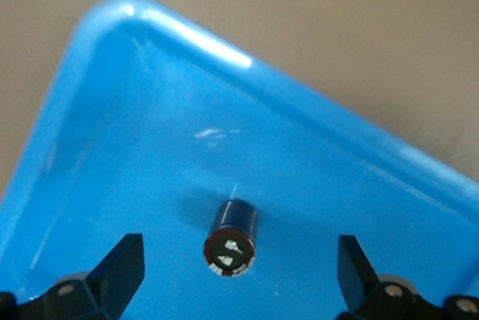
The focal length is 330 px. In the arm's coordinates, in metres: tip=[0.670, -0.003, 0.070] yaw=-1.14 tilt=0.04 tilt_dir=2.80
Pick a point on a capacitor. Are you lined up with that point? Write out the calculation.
Capacitor: at (229, 245)
Where the gripper would land: (245, 227)
Offset right in the picture ≈ -0.009 m
Offset up in the picture ≈ -0.008 m
Picture right, in the arm's axes = (cos(yaw), sin(yaw)) = (cos(-1.14), sin(-1.14)) = (0.418, -0.909)
Picture up, in the arm's axes = (-sin(yaw), cos(yaw)) = (0.909, 0.418)
Move = offset right * picture right + offset up * picture up = -0.009 * (0.418, -0.909) + (-0.008) * (0.909, 0.418) = (-0.011, 0.005) m
New position = tip + move = (0.670, -0.003) + (-0.011, 0.005) = (0.659, 0.002) m
Length of the move = sqrt((-0.011)^2 + 0.005^2) = 0.012 m
Lined up (within 0.02 m)? 0.012 < 0.02, so yes
